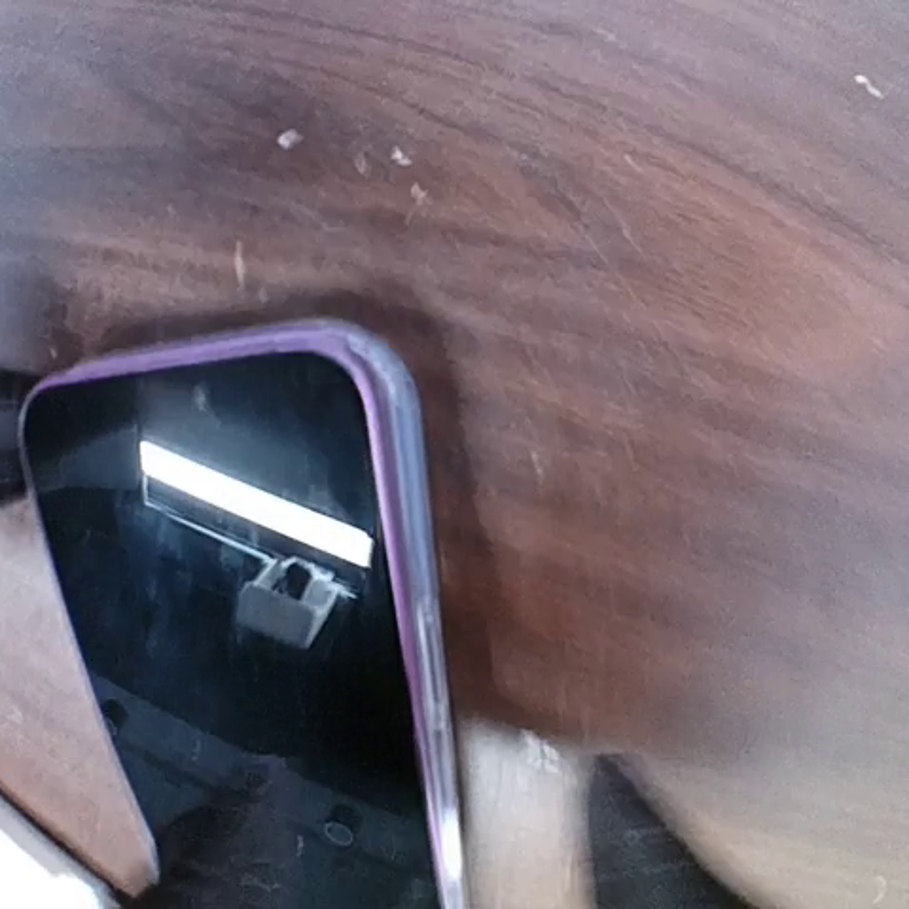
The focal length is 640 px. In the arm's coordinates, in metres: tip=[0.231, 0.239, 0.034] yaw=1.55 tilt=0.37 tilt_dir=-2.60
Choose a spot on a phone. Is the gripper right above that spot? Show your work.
Phone: pixel (228, 483)
Spot straight below the gripper: (442, 761)
Error right in the picture ≈ -0.033 m
Error up in the picture ≈ 0.049 m
Picture right, in the arm's axes = (cos(yaw), sin(yaw)) = (cos(1.55), sin(1.55)) = (0.021, 1.000)
Picture up, in the arm's axes = (-sin(yaw), cos(yaw)) = (-1.000, 0.021)
Move = error right * picture right + error up * picture up = -0.033 * (0.021, 1.000) + 0.049 * (-1.000, 0.021) = (-0.050, -0.032) m
Goal = tip + move = (0.231, 0.239) + (-0.050, -0.032) = (0.181, 0.207) m
Distance to move = sqrt((-0.050)^2 + (-0.032)^2) = 0.059 m
Lined up (within 0.02 m)? 0.059 >= 0.02, so no
